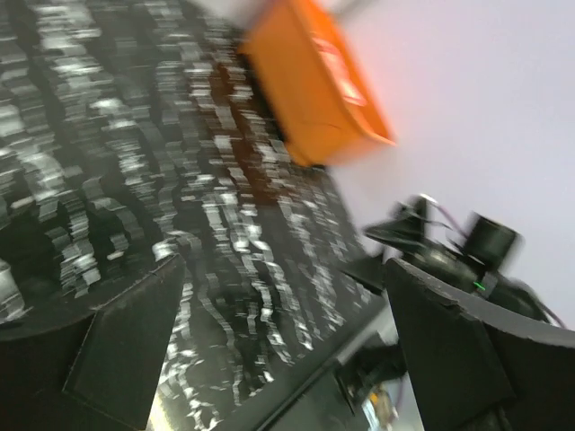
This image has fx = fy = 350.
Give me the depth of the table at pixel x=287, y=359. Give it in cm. Approximately 48.3 cm.
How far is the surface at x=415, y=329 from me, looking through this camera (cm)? Approximately 11.6 cm.
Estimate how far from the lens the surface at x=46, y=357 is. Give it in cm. Approximately 6.6 cm.
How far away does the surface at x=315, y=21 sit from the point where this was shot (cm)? Approximately 87.3 cm.
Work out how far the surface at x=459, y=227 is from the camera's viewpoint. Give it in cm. Approximately 81.4 cm.
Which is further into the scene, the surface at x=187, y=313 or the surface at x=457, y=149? The surface at x=457, y=149.
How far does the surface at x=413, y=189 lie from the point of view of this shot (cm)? Approximately 85.9 cm.
